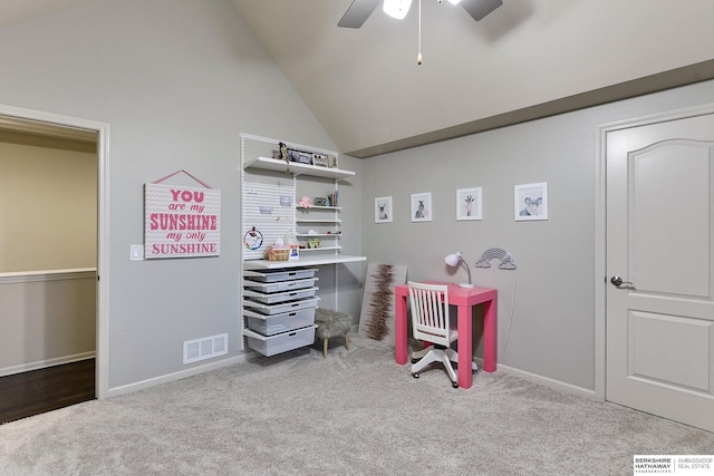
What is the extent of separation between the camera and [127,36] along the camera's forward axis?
9.04ft

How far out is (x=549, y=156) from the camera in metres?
2.92

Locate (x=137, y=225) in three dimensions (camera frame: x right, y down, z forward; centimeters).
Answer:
(-174, -10, 280)

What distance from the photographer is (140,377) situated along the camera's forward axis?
2.84 m

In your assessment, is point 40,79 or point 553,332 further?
point 553,332

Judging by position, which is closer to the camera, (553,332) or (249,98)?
(553,332)

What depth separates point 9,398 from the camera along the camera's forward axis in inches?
108

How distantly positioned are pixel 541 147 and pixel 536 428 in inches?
84.2

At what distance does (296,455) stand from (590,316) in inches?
92.5

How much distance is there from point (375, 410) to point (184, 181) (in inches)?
95.2

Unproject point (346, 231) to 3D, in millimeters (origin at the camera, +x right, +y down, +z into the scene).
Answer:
(-133, -84, 4422)

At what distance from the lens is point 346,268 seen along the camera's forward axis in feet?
14.6

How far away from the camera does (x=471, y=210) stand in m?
3.44

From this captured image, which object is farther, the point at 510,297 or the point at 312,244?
the point at 312,244

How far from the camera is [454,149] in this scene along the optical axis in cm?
358

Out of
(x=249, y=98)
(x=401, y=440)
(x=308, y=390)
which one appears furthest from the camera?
(x=249, y=98)

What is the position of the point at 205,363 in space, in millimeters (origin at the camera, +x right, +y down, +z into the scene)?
(-1368, 1141, 3199)

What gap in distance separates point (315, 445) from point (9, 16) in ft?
10.6

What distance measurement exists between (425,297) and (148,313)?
228 centimetres

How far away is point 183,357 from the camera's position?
10.1ft

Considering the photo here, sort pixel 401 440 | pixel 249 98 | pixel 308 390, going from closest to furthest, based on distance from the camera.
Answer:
pixel 401 440, pixel 308 390, pixel 249 98

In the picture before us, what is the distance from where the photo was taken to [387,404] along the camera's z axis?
260 centimetres

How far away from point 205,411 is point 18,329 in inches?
89.3
